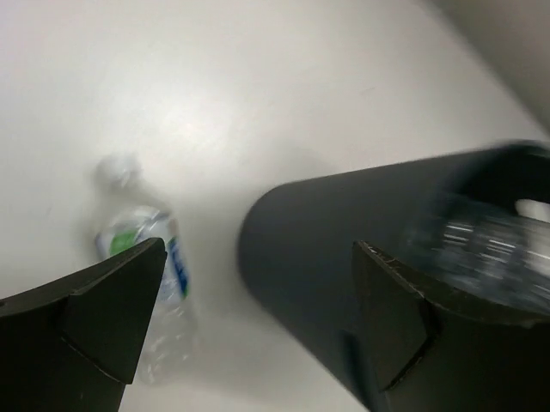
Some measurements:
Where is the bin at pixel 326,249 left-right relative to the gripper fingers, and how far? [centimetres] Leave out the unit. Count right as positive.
4.3
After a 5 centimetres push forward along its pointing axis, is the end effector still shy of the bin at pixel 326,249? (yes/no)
no
